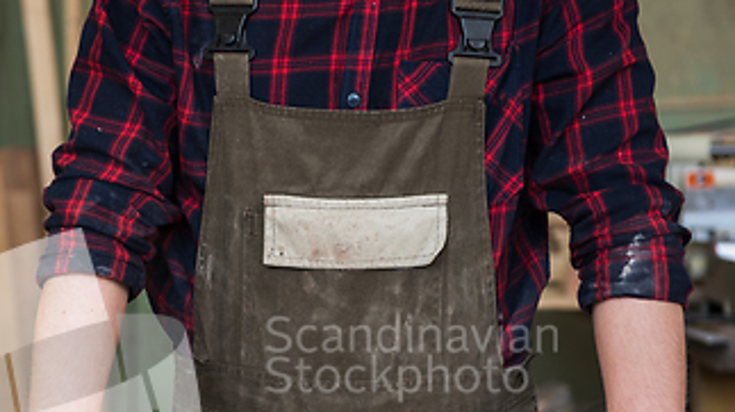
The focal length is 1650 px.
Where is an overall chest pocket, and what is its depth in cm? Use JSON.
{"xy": [353, 231], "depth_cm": 149.4}
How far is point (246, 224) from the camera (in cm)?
151.5
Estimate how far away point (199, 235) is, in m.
1.544
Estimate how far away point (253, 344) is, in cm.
152.5
